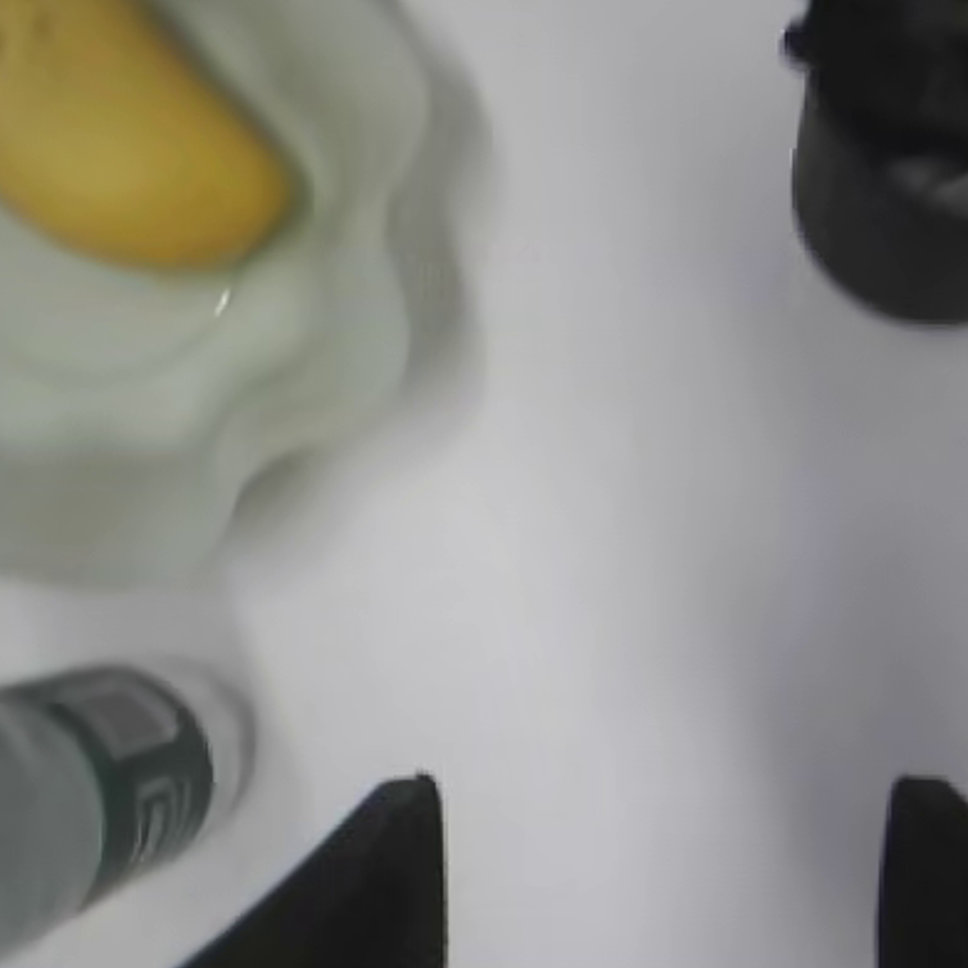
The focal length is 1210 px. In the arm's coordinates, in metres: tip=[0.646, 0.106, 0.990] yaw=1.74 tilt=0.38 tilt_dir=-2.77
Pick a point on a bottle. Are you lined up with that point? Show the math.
Bottle: at (1, 808)
Where the gripper would land: (705, 678)
Error right in the picture ≈ -0.130 m
Error up in the picture ≈ -0.015 m
Picture right, in the arm's axes = (cos(yaw), sin(yaw)) = (cos(1.74), sin(1.74)) = (-0.168, 0.986)
Picture up, in the arm's axes = (-sin(yaw), cos(yaw)) = (-0.986, -0.168)
Move = error right × picture right + error up × picture up = -0.130 × (-0.168, 0.986) + (-0.015) × (-0.986, -0.168) = (0.037, -0.126) m
Goal = tip + move = (0.646, 0.106) + (0.037, -0.126) = (0.683, -0.020) m
Length of the move = √(0.037² + (-0.126)²) = 0.131 m
Lined up (within 0.02 m)? 0.131 ≥ 0.02, so no
